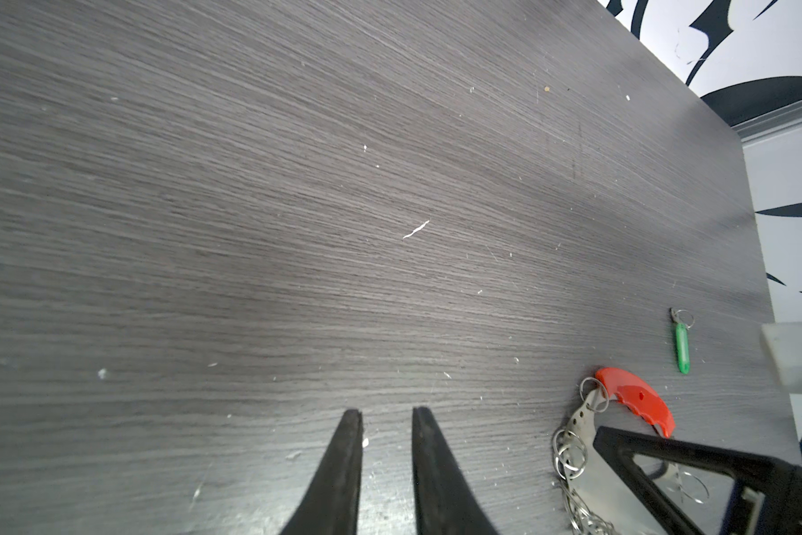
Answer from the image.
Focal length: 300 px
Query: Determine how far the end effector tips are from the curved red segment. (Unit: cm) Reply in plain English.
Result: Straight-line range from the fingertips to the curved red segment: 26.2 cm.
